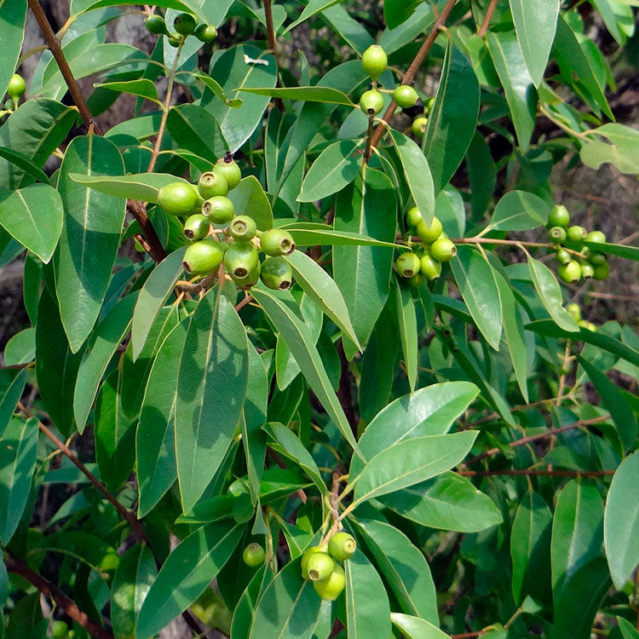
length (the green leaf at (208, 392))	7.6 cm
the unripe fruit cluster at (229, 227) span	4.7 cm
the green leaf at (208, 392) width (real)	2.3 cm
the round green fruit at (204, 256) width across	1.1 cm
